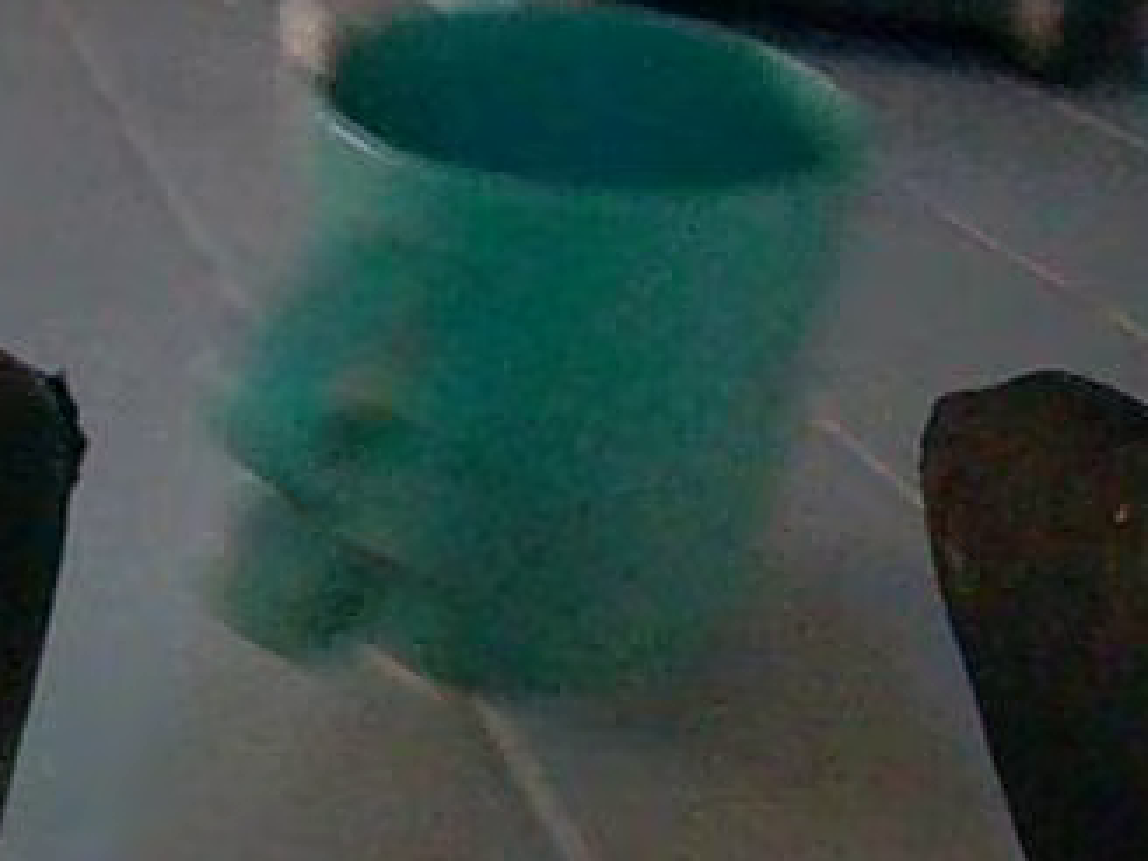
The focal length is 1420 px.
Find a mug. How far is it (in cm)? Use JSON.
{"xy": [512, 400], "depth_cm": 17.6}
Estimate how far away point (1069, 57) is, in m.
0.483
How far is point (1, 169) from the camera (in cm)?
37.6
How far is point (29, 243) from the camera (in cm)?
33.7
